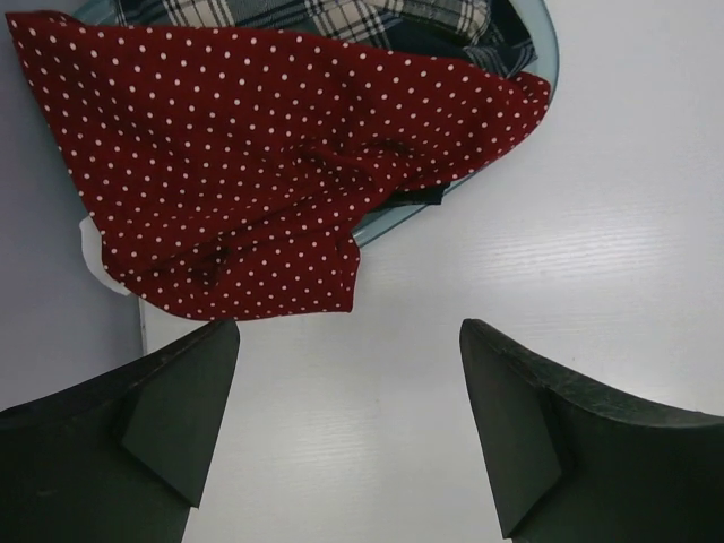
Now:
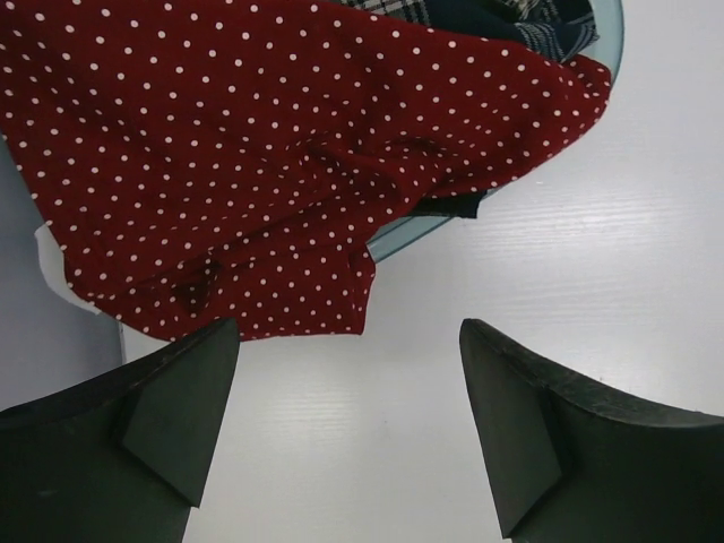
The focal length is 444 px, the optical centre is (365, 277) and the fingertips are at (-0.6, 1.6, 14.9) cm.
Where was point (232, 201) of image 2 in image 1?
[238, 196]
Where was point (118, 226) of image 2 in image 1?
[146, 217]
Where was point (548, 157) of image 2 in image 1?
[499, 153]
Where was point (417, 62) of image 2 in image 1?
[381, 77]
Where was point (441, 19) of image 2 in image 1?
[400, 44]
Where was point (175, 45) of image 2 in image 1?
[194, 70]
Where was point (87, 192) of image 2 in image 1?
[122, 190]
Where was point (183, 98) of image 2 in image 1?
[199, 111]
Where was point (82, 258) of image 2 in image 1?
[117, 241]
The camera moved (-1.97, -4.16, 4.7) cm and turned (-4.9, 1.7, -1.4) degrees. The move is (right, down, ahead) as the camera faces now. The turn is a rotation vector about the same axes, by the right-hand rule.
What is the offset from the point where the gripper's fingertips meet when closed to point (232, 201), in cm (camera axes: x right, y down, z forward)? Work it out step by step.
In image 1: (238, 196)
Lens distortion: small
With the camera's turn undone = (238, 196) rotated by (4.9, -1.7, 1.4) degrees = (223, 152)
Disparity in y = 152 - 201 = -49 px
Pixels from centre = 152 - 277 = -125 px
Depth = (focal length * move down - pixels from centre * move ahead) / disparity = (444 * (-4.16) - (-125) * 4.7) / (-49) = (-1847.04 - (-587.5)) / (-49) = -1259.54 / (-49) = 25.7 cm
Right of the camera = (x - centre x) * depth / focal length = (232 - 365) * 25.7 / 444 = -7.7 cm
Down from the camera = (y - centre y) * depth / focal length = (201 - 277) * 25.7 / 444 = -4.4 cm
From the fingertips = (right, down, depth) - fingertips = (-7.7, -4.4, 25.7) - (-0.6, 1.6, 14.9) = (-7.1, -6.0, 10.8) cm
Is that point where the fingertips would close? no
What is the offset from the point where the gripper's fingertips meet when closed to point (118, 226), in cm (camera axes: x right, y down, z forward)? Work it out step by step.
In image 1: (146, 217)
Lens distortion: small
With the camera's turn undone = (146, 217) rotated by (4.9, -1.7, 1.4) degrees = (128, 171)
Disparity in y = 171 - 226 = -55 px
Pixels from centre = 171 - 277 = -106 px
Depth = (focal length * move down - pixels from centre * move ahead) / disparity = (444 * (-4.16) - (-106) * 4.7) / (-55) = (-1847.04 - (-498.2)) / (-55) = -1348.84 / (-55) = 24.5 cm
Right of the camera: about -13.8 cm
Down from the camera: about -2.8 cm
From the fingertips = (right, down, depth) - fingertips = (-13.8, -2.8, 24.5) - (-0.6, 1.6, 14.9) = (-13.2, -4.4, 9.6) cm
Is that point where the fingertips would close? no
